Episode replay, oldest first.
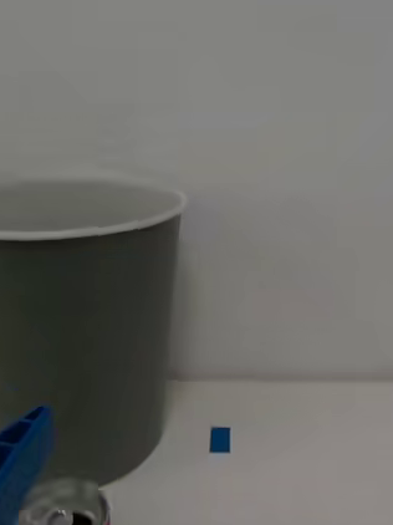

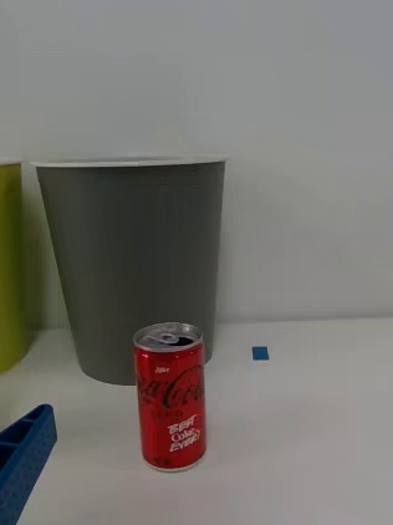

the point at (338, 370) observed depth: 0.533 m
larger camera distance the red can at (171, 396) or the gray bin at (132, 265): The gray bin
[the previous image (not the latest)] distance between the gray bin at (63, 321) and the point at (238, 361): 0.275 m
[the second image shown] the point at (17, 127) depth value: 0.622 m
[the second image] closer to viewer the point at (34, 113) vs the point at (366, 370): The point at (366, 370)
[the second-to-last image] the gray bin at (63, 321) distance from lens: 0.345 m
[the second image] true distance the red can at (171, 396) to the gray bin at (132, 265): 0.159 m
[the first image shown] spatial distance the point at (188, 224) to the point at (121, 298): 0.176 m
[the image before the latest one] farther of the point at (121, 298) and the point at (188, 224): The point at (188, 224)
